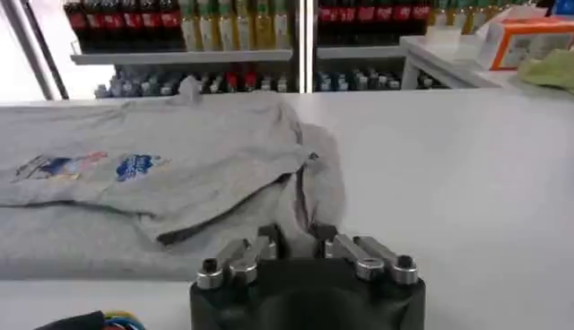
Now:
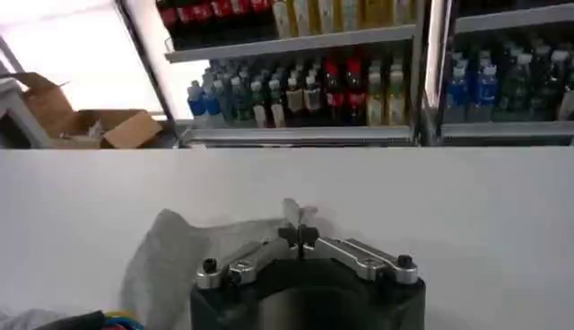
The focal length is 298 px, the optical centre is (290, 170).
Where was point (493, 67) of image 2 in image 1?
[346, 84]
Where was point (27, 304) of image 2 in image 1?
[38, 153]
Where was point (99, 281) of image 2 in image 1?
[87, 142]
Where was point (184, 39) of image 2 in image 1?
[94, 43]
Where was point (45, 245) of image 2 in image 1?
[31, 136]
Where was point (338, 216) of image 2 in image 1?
[230, 114]
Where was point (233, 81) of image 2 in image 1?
[143, 85]
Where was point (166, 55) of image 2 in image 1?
[72, 56]
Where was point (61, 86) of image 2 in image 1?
out of view
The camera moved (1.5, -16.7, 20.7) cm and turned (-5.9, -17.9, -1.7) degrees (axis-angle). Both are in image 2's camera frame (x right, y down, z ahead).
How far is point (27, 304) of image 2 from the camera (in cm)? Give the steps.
In image 1: (38, 153)
Lens distortion: small
Corrected for the turn = (38, 153) rotated by (5.9, 17.9, 1.7) degrees = (167, 122)
Parallax in y = 122 - 304 = -182 px
Pixels from centre = 122 - 170 = -48 px
Depth = (focal length · move down - pixels from centre · move ahead) / parallax = (298 · (-16.7) - (-48) · 20.7) / (-182) = (-4976.6 - (-993.6)) / (-182) = -3983 / (-182) = 21.9 cm
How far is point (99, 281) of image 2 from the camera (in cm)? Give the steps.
In image 1: (87, 142)
Lens distortion: small
Corrected for the turn = (87, 142) rotated by (5.9, 17.9, 1.7) degrees = (202, 113)
Parallax in y = 113 - 281 = -168 px
Pixels from centre = 113 - 170 = -57 px
Depth = (focal length · move down - pixels from centre · move ahead) / parallax = (298 · (-16.7) - (-57) · 20.7) / (-168) = (-4976.6 - (-1179.9)) / (-168) = -3796.7 / (-168) = 22.6 cm
